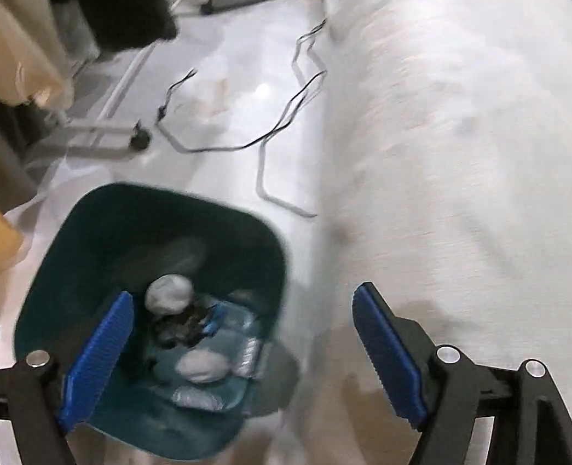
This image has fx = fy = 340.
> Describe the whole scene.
A dark green bin with a few items at the bottom stands on a pale floor, next to a large surface covered in white material. A dark cable trails across the floor behind it, and part of a metal frame with a caster is at the upper left. Two black gripper fingers with blue pads reach in from the bottom of the view.
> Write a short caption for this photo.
Gripper above an open dark green bin
> What depth does the camera see the spot at pixel (130,254) at (centimeters)?
Somewhere near 39.1 cm.
> Does the camera see the spot at pixel (12,315) from a shorter distance than the spot at pixel (252,99)?
yes
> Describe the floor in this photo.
The floor is pale, smooth and slightly shiny.
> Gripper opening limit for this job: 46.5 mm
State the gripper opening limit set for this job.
46.5 mm
> Depth estimate for the bin @ (155,310), please. Answer in centimeters.
Roughly 46.1 cm.
> Does the gap between the lens and the spot at pixel (358,432) exceed 11 cm?
yes
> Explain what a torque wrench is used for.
A torque wrench is used to tighten a bolt or nut to a specific torque.
